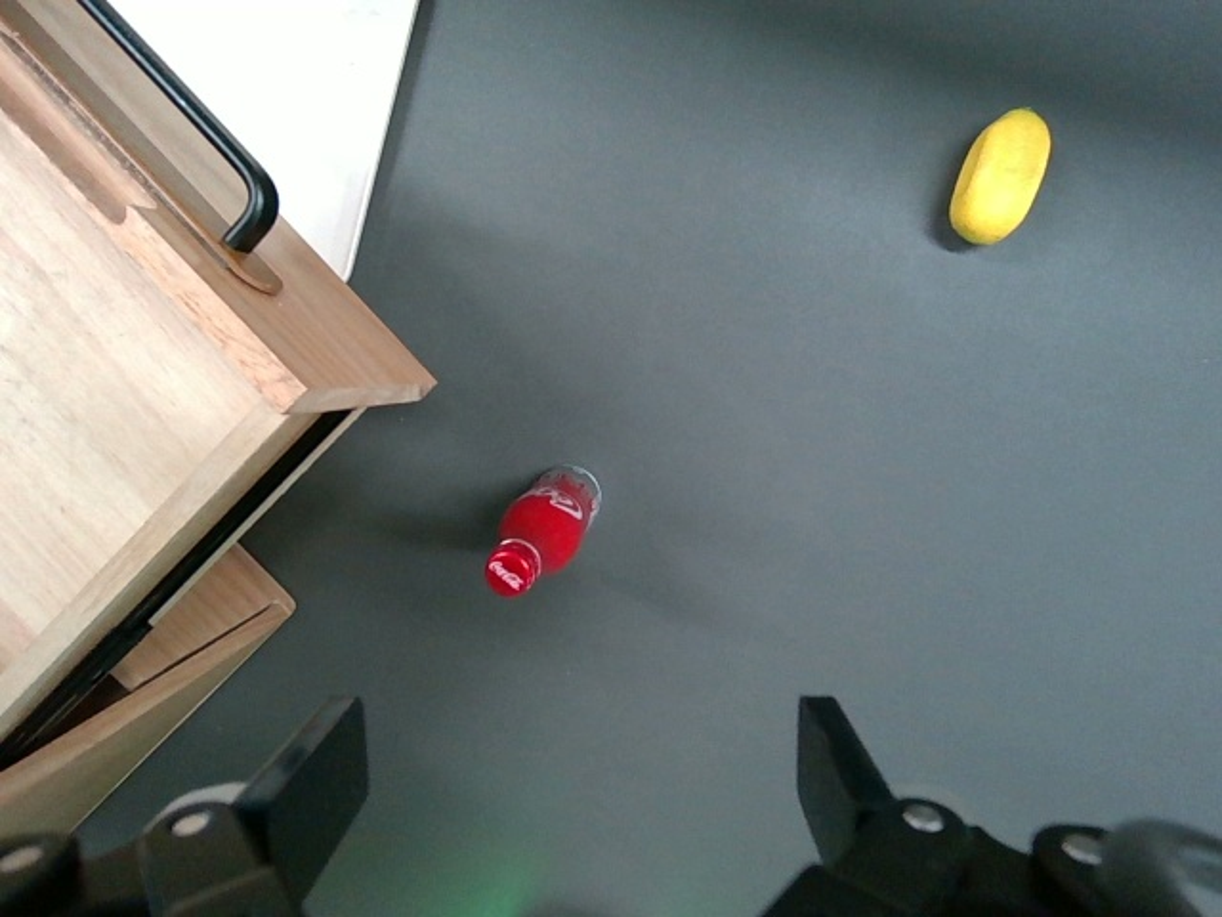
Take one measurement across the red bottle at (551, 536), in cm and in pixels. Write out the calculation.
True span ≈ 5.1 cm
Edge pixels: (507, 514), (577, 549)
Span in pixels = sqrt((577 - 507)^2 + (549 - 514)^2) = 78 px
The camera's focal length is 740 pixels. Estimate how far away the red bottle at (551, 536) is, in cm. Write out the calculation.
Depth = focal length * true span / span in pixels = 740 * 5.1 / 78 = 48.4 cm
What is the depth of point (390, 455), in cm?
59.6
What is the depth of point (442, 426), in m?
0.588
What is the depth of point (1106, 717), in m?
0.586
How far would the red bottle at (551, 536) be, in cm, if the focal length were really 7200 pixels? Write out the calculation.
Depth = focal length * true span / span in pixels = 7200 * 5.1 / 78 = 470.8 cm
